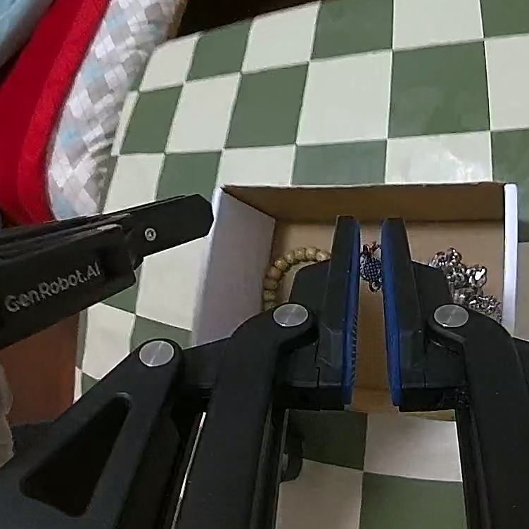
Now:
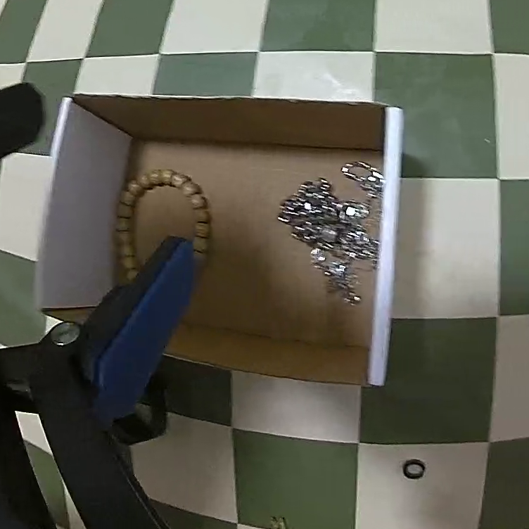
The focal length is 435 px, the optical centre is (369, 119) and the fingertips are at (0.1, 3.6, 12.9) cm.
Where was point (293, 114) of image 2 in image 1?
[423, 195]
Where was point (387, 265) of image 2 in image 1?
[510, 321]
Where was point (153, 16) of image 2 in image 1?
[286, 110]
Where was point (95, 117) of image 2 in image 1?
[244, 204]
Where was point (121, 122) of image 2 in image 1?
[266, 207]
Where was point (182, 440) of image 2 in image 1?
[314, 485]
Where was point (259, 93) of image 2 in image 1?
[392, 179]
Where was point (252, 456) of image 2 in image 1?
[378, 498]
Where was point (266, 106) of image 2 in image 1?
[399, 191]
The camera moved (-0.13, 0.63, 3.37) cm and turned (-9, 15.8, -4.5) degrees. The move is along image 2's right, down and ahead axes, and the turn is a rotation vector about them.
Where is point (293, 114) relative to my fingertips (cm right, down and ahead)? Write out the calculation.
In image 1: (423, 195)
Lens distortion: too large to triangulate
Depth ≈ 20.3 cm
Right of the camera = (x − centre x) × depth / focal length = (293 − 369) × 20.3 / 435 = -3.5 cm
Down from the camera = (y − centre y) × depth / focal length = (114 − 119) × 20.3 / 435 = -0.2 cm
Offset = (right, down, depth) − fingertips = (-3.5, -0.2, 20.3) − (0.1, 3.6, 12.9) = (-3.6, -3.8, 7.4) cm
Between the fingers? no
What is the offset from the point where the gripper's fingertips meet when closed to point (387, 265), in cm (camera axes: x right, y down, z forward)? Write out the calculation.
In image 1: (510, 321)
Lens distortion: too large to triangulate
Depth ≈ 16.5 cm
Right of the camera ≈ 0.7 cm
Down from the camera ≈ 5.8 cm
Offset = (right, down, depth) − fingertips = (0.7, 5.8, 16.5) − (0.1, 3.6, 12.9) = (0.6, 2.2, 3.6) cm
Between the fingers? no
